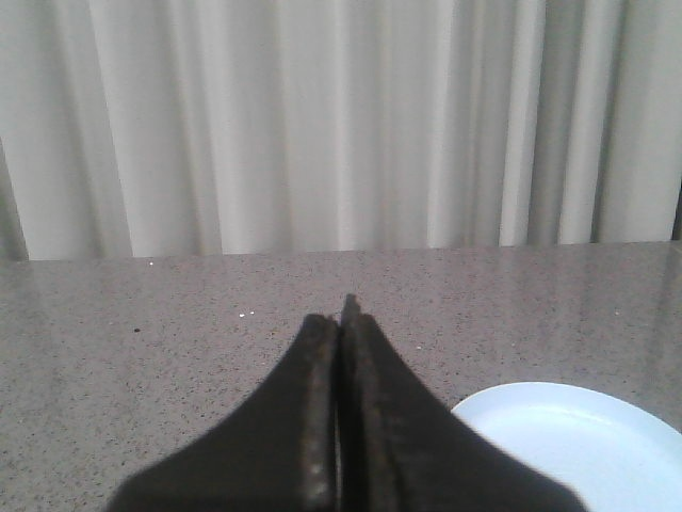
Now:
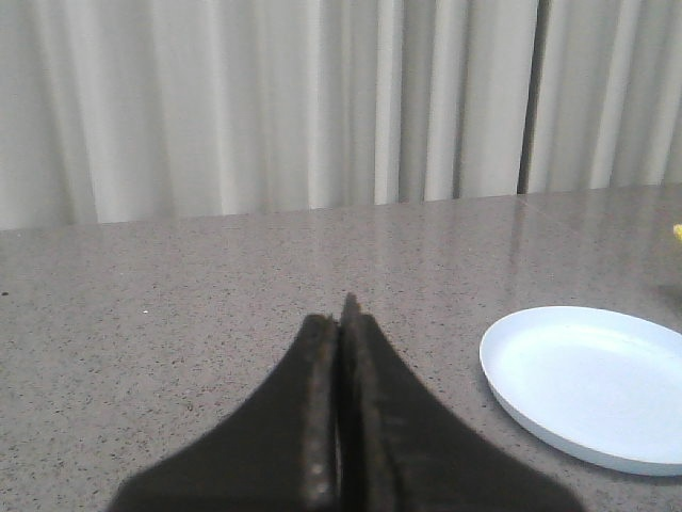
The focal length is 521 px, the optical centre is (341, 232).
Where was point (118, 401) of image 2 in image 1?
hidden
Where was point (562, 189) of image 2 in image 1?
out of view
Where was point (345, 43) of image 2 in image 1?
[476, 75]
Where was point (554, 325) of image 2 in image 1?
out of view
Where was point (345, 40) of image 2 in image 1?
[476, 72]
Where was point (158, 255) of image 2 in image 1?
[276, 296]
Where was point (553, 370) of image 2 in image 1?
out of view
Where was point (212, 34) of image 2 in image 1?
[338, 73]
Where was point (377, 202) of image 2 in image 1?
[503, 243]
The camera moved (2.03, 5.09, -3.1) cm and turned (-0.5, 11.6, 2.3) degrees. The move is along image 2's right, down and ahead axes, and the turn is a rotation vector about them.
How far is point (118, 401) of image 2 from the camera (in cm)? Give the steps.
Same point in image 1: hidden, so can't triangulate
Estimated depth ≈ 39.6 cm
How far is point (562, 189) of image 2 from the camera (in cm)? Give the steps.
Same point in image 1: out of view, so can't triangulate
Estimated depth ≈ 89.7 cm
